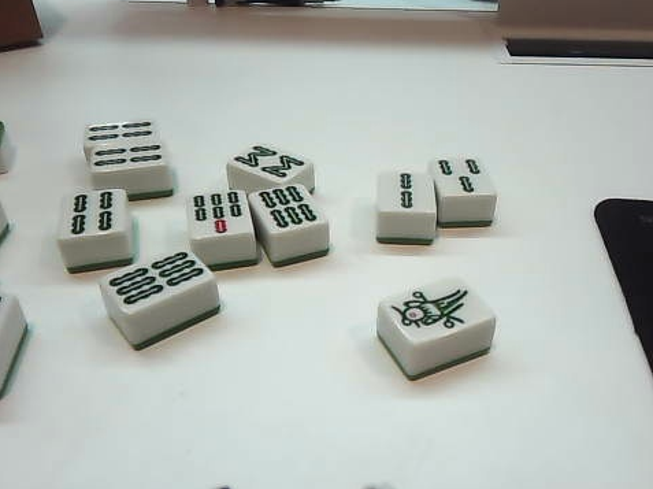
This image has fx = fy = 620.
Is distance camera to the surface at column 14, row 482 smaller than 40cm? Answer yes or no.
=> Yes.
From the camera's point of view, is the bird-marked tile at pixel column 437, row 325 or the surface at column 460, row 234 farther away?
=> The surface at column 460, row 234.
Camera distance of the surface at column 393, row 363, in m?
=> Approximately 0.270m.
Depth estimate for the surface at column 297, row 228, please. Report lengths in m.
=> Approximately 0.319m.
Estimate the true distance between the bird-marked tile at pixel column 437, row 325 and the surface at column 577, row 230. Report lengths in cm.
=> Approximately 14.2cm.
